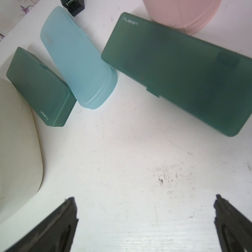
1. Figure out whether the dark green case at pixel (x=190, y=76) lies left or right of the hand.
right
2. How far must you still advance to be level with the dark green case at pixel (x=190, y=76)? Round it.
about 0.09 metres
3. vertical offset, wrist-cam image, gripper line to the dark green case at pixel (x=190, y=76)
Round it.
0.06 metres up
